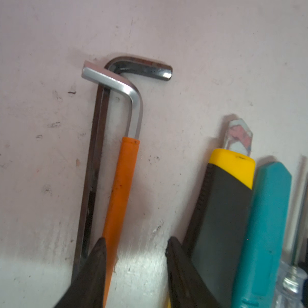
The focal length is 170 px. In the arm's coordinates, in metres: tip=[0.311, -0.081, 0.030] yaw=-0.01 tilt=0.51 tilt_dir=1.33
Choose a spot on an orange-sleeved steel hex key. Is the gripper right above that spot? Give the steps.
Orange-sleeved steel hex key: pixel (121, 187)
Spot straight below the gripper: (129, 233)
Offset right in the image ≈ -0.006 m
Offset up in the image ≈ 0.031 m
Image right, in the arm's axes = (cos(yaw), sin(yaw)) = (cos(-0.01), sin(-0.01)) = (1.000, -0.010)
Image up, in the arm's axes = (-sin(yaw), cos(yaw)) = (0.010, 1.000)
Move = offset right × image right + offset up × image up = -0.006 × (1.000, -0.010) + 0.031 × (0.010, 1.000) = (-0.006, 0.031) m
Target = tip + move = (0.311, -0.081) + (-0.006, 0.031) = (0.305, -0.050) m
Distance to move = √((-0.006)² + 0.031²) = 0.032 m
Lined up (within 0.02 m)? 0.032 ≥ 0.02, so no
